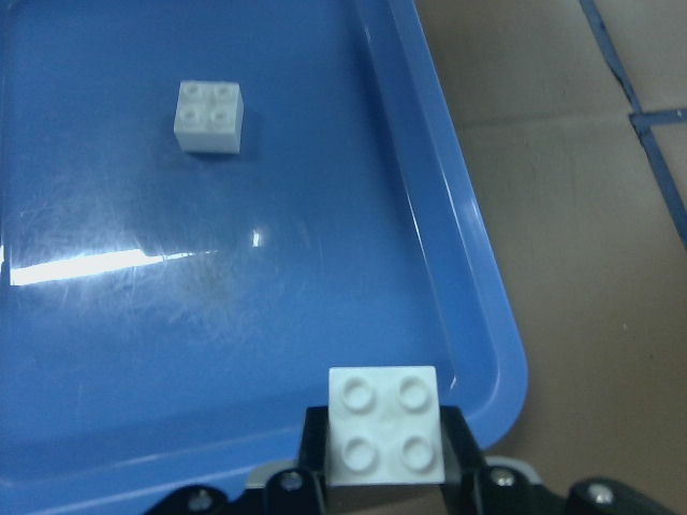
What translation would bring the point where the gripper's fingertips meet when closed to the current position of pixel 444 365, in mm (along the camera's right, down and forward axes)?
(37, -5, 85)

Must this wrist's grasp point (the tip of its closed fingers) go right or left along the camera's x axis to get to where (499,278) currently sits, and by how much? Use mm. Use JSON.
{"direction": "right", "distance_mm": 59}

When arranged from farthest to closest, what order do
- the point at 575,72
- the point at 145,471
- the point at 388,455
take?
the point at 575,72
the point at 145,471
the point at 388,455

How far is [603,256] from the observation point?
27.2 cm

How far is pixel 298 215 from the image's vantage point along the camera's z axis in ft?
0.89

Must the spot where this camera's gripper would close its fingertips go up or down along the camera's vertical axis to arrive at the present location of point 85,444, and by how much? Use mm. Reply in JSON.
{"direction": "down", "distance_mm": 27}

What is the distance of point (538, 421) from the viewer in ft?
0.79

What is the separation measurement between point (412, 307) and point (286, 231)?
0.08 m

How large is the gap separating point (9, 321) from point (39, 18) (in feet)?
0.64

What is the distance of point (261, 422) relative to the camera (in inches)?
9.17

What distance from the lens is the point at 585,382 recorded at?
0.25 meters

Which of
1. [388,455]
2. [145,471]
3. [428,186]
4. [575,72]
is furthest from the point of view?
[575,72]

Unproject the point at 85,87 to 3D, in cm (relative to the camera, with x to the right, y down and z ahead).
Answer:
(-15.4, -10.1, 29.5)

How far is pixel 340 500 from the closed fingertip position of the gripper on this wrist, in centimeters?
8.2

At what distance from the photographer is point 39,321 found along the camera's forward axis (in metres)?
0.24

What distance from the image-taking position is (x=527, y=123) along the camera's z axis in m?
0.30

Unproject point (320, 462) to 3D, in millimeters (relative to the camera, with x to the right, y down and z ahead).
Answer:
(-6, 51, 125)

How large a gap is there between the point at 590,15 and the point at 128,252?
0.33 meters

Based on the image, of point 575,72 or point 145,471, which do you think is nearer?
point 145,471

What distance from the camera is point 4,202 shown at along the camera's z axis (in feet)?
0.87

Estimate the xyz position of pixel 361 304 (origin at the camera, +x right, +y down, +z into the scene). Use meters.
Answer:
(0.008, 0.024, 0.255)

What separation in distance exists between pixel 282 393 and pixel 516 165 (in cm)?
18.3

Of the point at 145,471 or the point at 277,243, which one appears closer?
the point at 145,471

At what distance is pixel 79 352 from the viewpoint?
240mm

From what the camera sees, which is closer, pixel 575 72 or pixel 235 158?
pixel 235 158

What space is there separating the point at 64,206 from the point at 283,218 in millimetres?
117
